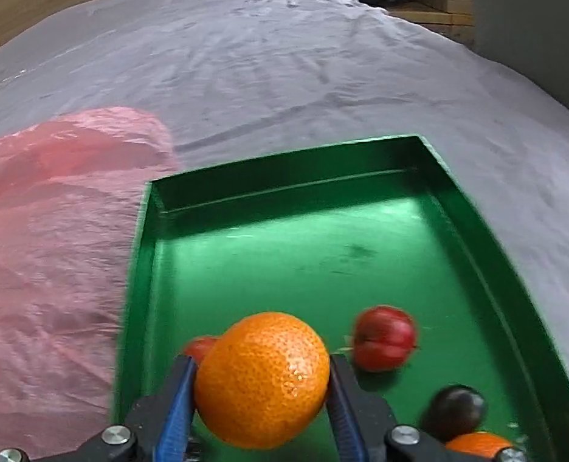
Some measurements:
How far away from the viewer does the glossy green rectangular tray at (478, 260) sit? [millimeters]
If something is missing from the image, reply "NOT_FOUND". 213
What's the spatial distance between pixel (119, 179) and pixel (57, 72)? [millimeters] 664
